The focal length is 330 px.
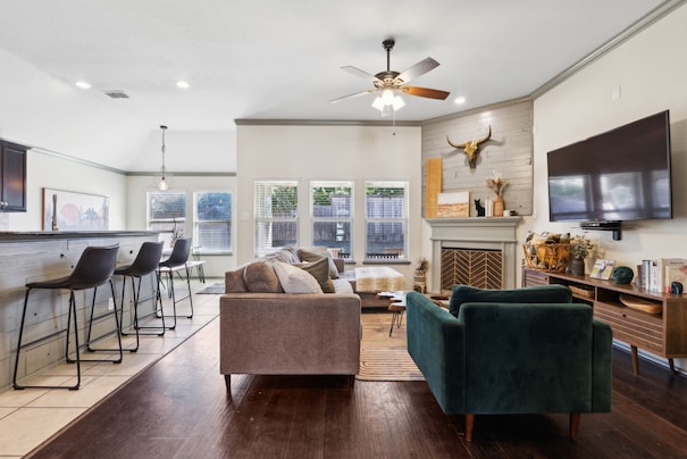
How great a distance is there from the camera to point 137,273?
3.24 m

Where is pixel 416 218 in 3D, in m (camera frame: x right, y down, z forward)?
(1.24, -0.19, 5.67)

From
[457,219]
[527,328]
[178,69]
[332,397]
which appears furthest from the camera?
[457,219]

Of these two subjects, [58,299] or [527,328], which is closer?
[527,328]

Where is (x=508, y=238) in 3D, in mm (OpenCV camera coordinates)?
(2396, 122, 4850)

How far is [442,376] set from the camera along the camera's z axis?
1772mm

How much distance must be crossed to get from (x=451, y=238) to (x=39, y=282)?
16.2 feet

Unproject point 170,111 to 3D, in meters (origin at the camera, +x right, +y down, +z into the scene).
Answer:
(-2.85, -1.94, 5.38)

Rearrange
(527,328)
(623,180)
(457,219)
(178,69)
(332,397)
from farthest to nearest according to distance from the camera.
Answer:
(457,219) > (178,69) > (623,180) > (332,397) > (527,328)

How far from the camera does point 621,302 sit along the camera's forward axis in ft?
9.48

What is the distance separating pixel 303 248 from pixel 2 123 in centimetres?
444

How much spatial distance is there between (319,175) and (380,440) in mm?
4376

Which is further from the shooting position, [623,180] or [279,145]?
[279,145]

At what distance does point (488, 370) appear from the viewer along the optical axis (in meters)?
1.76

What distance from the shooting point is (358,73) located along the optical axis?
303cm

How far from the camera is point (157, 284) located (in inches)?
159

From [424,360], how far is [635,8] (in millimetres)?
3401

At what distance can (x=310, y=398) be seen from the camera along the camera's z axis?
231cm

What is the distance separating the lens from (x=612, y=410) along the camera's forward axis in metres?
2.18

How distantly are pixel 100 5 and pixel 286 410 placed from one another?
3520mm

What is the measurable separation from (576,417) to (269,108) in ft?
16.3

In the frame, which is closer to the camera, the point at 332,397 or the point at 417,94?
the point at 332,397

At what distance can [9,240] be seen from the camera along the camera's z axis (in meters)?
2.30
